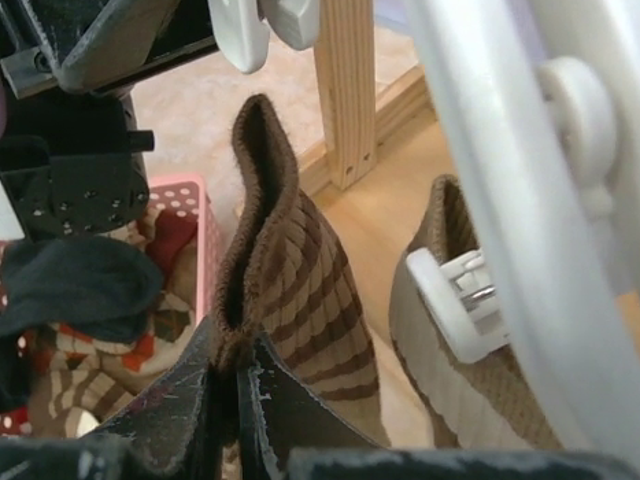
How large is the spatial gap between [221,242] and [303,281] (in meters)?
0.418

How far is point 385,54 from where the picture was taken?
661 millimetres

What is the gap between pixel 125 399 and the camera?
0.454 meters

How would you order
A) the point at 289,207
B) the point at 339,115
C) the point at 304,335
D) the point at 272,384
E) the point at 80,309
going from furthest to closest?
1. the point at 339,115
2. the point at 80,309
3. the point at 304,335
4. the point at 289,207
5. the point at 272,384

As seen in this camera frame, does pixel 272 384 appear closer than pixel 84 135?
Yes

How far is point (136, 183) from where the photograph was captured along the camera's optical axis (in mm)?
272

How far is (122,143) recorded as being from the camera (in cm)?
25.6

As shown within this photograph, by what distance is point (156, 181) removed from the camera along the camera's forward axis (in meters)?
0.519

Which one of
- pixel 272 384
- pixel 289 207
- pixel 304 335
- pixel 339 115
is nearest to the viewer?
pixel 272 384

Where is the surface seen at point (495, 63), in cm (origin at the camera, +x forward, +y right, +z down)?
(5.8, 1.6, -1.7)

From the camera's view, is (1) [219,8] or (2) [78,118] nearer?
(1) [219,8]

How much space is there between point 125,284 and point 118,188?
209 millimetres

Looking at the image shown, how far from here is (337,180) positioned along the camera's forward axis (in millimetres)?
562

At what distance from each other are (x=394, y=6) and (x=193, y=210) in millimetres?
336

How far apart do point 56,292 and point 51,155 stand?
0.232 metres

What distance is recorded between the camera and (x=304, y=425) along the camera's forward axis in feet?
0.264

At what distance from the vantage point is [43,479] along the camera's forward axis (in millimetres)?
30

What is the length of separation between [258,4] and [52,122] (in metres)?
0.165

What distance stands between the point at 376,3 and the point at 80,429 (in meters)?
0.546

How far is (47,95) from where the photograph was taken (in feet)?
0.805

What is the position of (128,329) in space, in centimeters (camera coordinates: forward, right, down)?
(45.1, -15.1, 7.0)

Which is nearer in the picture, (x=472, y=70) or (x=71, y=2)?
(x=472, y=70)

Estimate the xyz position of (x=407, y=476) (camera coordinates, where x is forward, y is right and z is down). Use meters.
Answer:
(0.033, 0.005, 0.013)
